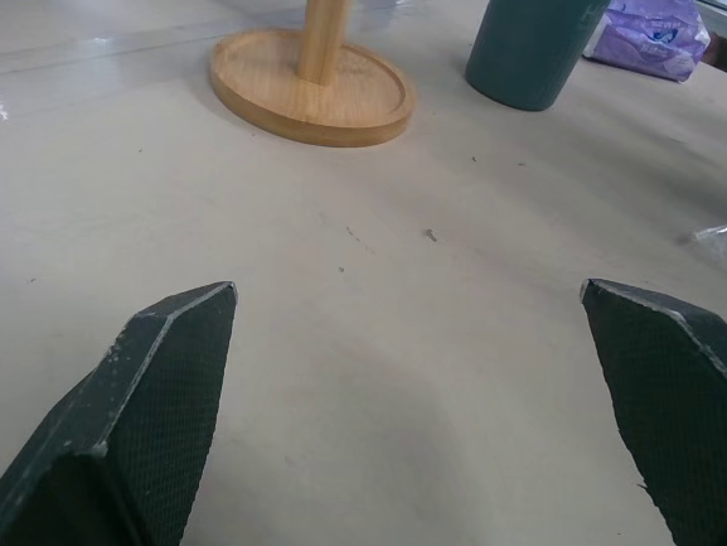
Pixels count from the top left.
camera to the mug seen at (542, 32) distance pls
Roughly is fine. approximately 13 inches
what is distance of point (178, 501) to the camera
Roughly is fine. approximately 3 inches
What is the distance between the camera and point (667, 507)? Roughly is fine. approximately 3 inches
Relative to the camera, is point (233, 218) nearer than point (260, 106)? (yes/no) yes
Please tell me the depth of point (669, 32) as seen from the camera. Roughly is fine. approximately 18 inches
Point (478, 198) is how far from the camera? Roughly is fine. approximately 10 inches
